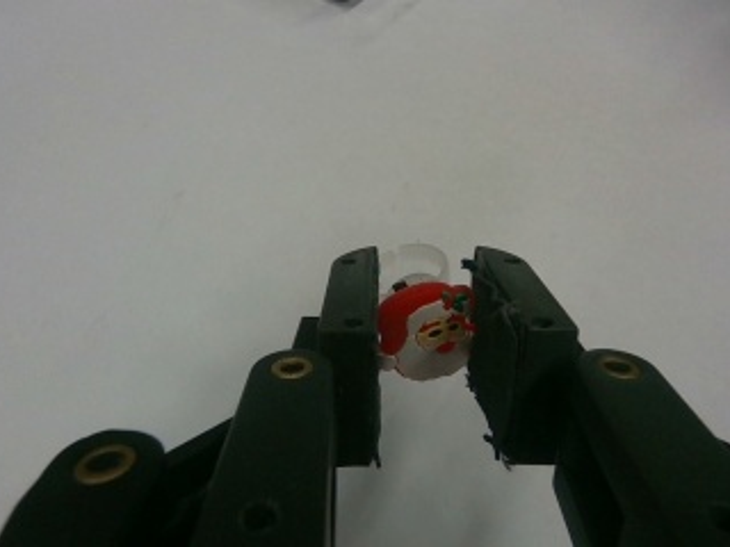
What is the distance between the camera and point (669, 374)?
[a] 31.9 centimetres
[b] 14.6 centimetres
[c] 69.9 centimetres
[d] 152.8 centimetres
[b] 14.6 centimetres

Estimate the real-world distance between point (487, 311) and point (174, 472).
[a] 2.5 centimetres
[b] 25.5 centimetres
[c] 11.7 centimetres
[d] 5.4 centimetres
[d] 5.4 centimetres

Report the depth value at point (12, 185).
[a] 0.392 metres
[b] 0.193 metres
[b] 0.193 metres

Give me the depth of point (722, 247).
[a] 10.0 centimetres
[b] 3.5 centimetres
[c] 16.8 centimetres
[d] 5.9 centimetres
[c] 16.8 centimetres

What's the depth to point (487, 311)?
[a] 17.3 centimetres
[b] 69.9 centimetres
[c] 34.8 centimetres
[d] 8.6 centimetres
[d] 8.6 centimetres

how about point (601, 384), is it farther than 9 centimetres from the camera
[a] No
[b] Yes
[a] No

